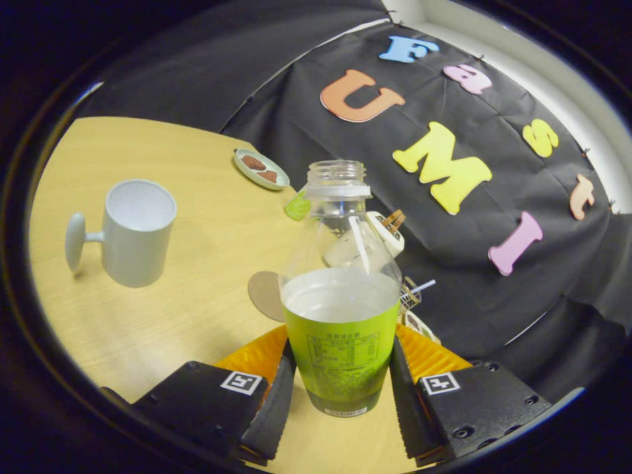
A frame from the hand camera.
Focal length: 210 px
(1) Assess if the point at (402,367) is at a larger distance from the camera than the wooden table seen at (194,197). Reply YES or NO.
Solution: NO.
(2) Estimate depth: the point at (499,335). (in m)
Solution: 0.572 m.
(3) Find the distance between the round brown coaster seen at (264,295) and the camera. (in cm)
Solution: 31.7 cm.
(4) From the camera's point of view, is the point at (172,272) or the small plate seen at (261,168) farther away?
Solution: The small plate seen at (261,168).
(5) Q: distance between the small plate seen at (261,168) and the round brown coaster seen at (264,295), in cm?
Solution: 50.3 cm.
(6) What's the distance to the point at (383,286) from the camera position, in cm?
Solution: 9.1 cm.
